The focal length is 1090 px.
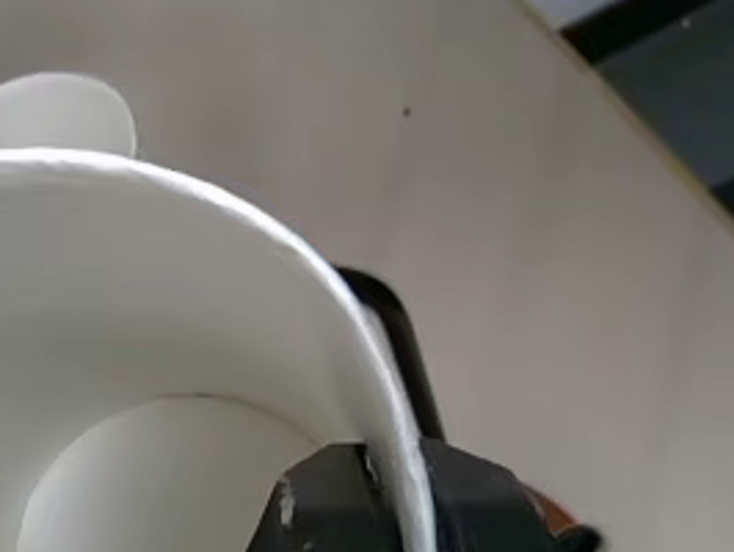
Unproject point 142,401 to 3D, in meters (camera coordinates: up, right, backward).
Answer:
(-0.016, -0.029, -0.138)

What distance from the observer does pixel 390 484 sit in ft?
0.25

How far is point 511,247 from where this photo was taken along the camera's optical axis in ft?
1.11

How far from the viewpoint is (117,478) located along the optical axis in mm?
139

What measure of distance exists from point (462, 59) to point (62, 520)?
10.71 inches

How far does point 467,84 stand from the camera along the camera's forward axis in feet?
1.23

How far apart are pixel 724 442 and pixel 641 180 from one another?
0.285 ft

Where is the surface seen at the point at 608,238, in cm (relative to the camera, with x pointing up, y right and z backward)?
(1.0, 7.1, -33.4)

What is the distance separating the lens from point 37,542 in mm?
138

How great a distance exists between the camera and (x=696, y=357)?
0.31 m

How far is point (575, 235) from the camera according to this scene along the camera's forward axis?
336 millimetres

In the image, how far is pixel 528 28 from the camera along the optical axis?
0.38 metres

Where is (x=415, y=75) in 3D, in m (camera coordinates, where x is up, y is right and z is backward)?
(0.067, 0.016, -0.380)

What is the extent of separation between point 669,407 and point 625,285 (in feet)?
0.13

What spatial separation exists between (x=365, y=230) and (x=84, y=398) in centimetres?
22.5

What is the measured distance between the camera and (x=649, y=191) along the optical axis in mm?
339
